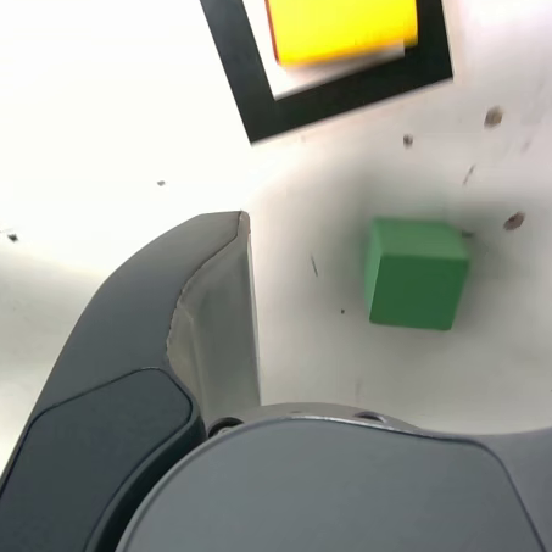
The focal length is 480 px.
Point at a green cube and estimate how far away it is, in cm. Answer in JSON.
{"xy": [416, 271], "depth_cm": 21.4}
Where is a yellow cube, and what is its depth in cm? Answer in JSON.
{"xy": [340, 12], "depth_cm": 16.9}
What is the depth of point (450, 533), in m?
0.048
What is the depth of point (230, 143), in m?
0.239
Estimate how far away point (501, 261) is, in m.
0.251
